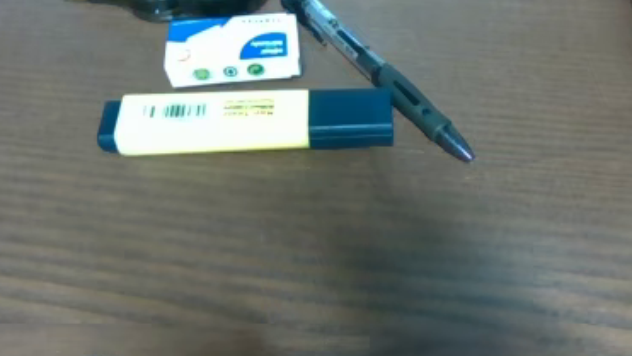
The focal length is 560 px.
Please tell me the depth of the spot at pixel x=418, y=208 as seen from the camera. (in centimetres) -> 21.1
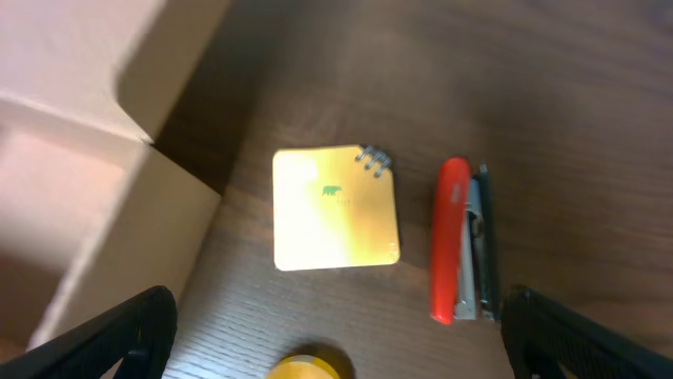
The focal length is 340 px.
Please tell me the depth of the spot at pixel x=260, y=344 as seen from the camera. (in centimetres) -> 21.7
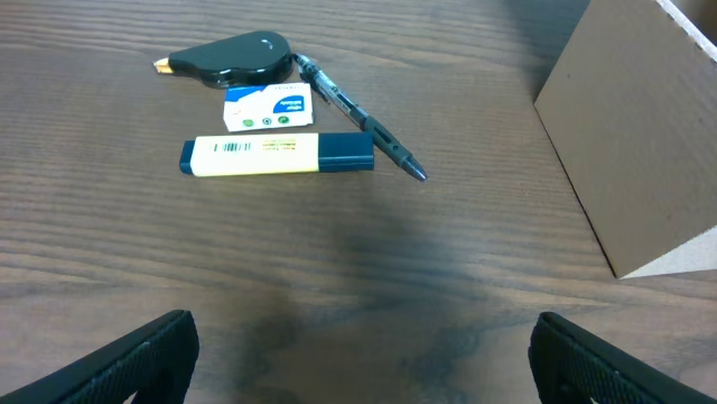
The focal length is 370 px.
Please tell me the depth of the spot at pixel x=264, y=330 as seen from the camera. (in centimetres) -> 17.9
